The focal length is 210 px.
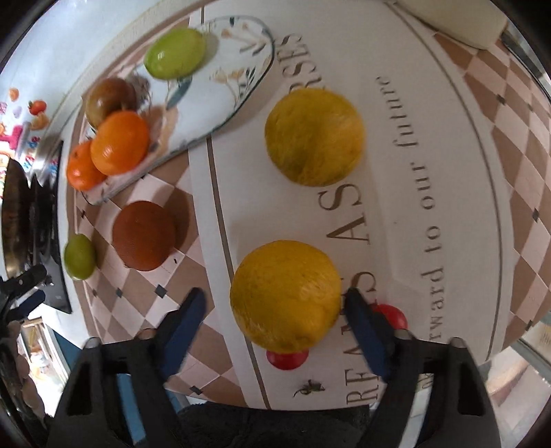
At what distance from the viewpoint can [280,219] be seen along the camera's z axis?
14.7 centimetres

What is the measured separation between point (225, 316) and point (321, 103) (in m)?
0.16

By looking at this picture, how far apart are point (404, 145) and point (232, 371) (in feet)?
0.77

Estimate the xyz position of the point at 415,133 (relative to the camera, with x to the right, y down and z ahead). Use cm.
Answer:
(10.3, -7.3, 11.7)

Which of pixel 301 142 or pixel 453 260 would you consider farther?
pixel 453 260

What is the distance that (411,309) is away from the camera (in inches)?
4.88

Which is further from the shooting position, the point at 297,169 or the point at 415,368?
the point at 297,169

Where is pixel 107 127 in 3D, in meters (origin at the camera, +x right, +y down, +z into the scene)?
(-0.144, -0.092, 0.125)

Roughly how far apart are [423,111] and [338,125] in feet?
0.33

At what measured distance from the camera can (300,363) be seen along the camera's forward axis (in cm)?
12.7

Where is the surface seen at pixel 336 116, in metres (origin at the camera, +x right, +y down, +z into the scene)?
(0.029, -0.055, 0.086)

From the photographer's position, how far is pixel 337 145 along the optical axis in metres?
0.09

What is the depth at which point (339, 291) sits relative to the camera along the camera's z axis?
0.328 feet

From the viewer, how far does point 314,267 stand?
0.10 meters

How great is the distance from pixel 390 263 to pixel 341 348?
2.86 inches

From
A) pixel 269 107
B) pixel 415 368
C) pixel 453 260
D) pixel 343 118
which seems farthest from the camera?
pixel 269 107

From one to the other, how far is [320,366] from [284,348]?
0.09 m

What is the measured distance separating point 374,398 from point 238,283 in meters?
0.16

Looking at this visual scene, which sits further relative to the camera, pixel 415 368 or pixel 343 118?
pixel 343 118

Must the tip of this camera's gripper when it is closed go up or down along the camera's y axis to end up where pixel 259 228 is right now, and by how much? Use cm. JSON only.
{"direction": "up", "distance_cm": 4.0}

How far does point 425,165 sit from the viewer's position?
0.12 meters

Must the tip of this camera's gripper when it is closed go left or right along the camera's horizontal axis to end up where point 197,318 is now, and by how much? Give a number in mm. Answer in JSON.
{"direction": "left", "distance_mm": 39}

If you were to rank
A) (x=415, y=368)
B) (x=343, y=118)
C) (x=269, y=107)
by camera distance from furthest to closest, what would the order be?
(x=269, y=107)
(x=343, y=118)
(x=415, y=368)

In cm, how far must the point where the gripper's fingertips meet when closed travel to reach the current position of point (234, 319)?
5.6

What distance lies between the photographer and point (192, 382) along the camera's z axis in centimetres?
18.0

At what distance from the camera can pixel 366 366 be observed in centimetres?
13.3

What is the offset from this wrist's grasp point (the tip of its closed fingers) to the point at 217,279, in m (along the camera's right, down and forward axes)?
(-0.046, 0.000, 0.033)
